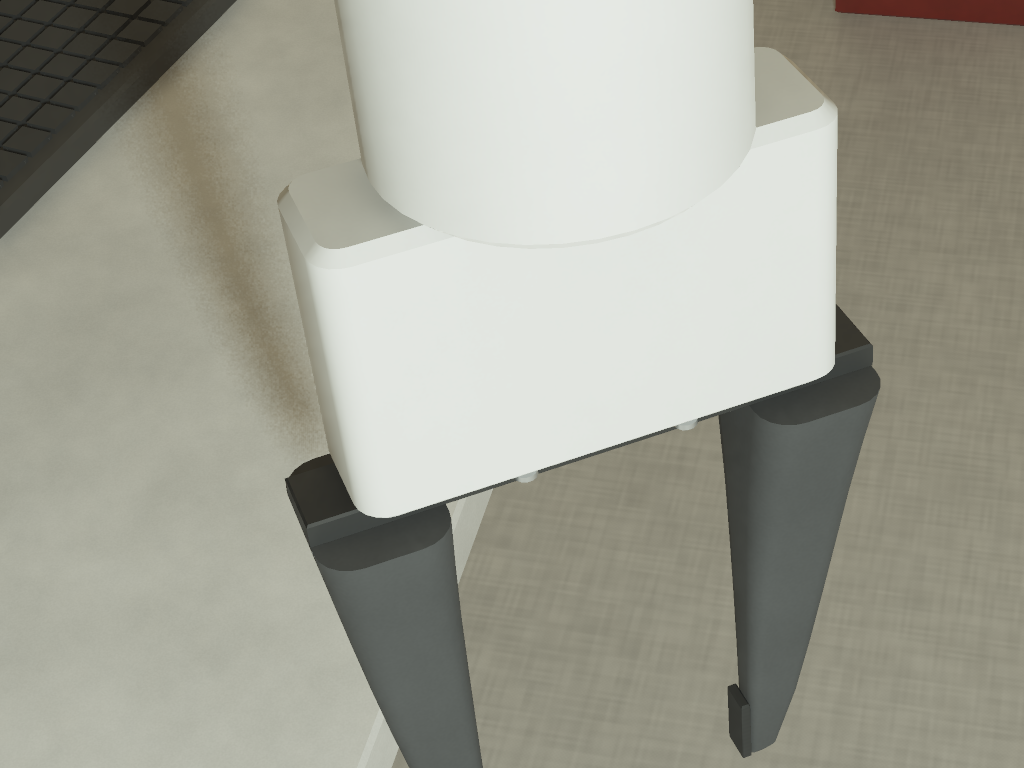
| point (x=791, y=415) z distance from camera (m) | 0.398 |
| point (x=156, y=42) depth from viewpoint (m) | 0.963 |
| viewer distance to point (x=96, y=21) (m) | 0.976 |
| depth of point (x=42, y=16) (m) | 0.983 |
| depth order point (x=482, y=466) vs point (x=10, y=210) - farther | point (x=10, y=210) |
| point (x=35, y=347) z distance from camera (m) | 0.823 |
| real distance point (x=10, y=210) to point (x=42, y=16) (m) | 0.149 |
